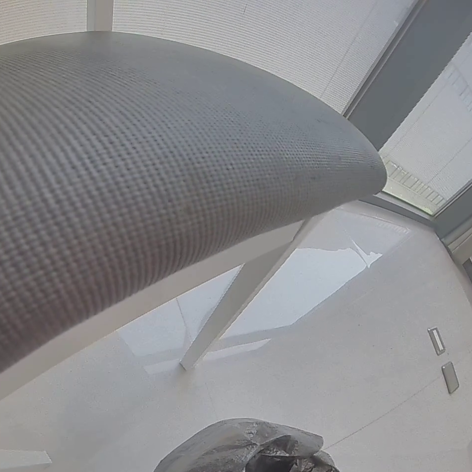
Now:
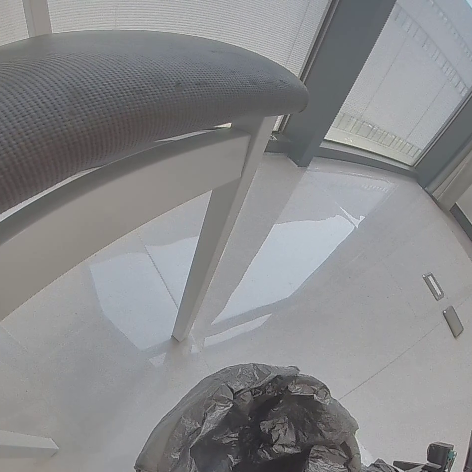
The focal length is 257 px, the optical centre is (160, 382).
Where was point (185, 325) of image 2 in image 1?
[196, 356]
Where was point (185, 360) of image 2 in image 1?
[189, 388]
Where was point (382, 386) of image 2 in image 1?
[374, 435]
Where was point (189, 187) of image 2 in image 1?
[243, 248]
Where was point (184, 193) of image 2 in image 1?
[236, 254]
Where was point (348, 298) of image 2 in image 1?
[354, 345]
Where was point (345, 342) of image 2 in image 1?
[345, 388]
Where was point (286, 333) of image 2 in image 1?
[290, 374]
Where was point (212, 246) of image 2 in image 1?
[241, 293]
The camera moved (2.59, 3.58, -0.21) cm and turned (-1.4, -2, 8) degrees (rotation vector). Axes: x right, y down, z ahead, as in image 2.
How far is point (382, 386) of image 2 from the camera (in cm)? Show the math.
Same point in image 1: (374, 435)
Lens distortion: too large to triangulate
Estimated depth ≈ 53.9 cm
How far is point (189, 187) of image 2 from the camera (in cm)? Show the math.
Same point in image 1: (243, 248)
Lens distortion: too large to triangulate
Estimated depth ≈ 14.6 cm
